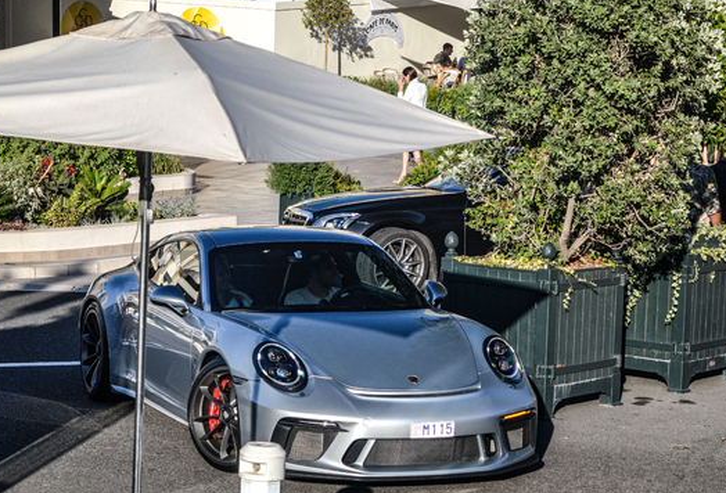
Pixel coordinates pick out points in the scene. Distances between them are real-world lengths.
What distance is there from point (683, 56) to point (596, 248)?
5.37ft

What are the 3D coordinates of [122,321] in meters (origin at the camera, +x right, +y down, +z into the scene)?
(-1.71, 0.54, 7.98)

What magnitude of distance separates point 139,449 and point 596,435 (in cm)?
357

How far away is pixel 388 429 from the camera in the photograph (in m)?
6.04

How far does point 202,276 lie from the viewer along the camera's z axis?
7.29m

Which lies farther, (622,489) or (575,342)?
(575,342)

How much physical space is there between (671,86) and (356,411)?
3.78 m

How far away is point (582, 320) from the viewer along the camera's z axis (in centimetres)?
814

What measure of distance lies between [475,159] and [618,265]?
4.37ft

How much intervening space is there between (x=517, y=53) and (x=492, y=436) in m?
3.17

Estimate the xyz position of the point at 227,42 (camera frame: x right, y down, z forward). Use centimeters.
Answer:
(-68, -103, 570)

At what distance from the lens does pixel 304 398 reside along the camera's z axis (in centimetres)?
621

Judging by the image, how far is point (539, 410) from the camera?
8.04 meters

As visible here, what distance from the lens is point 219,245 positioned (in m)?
7.45

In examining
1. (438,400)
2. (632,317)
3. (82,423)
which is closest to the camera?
(438,400)

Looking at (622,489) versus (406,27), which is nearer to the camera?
(622,489)

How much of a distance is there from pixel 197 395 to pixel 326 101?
2310 millimetres

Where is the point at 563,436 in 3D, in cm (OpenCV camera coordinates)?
(134, 128, 762)

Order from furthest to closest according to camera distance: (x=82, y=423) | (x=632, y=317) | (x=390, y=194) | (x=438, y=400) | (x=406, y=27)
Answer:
(x=406, y=27) > (x=390, y=194) > (x=632, y=317) > (x=82, y=423) > (x=438, y=400)

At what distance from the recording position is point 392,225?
12277mm

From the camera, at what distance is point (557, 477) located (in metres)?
6.74

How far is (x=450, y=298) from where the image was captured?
8600 millimetres

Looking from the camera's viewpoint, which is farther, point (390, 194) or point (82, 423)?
point (390, 194)
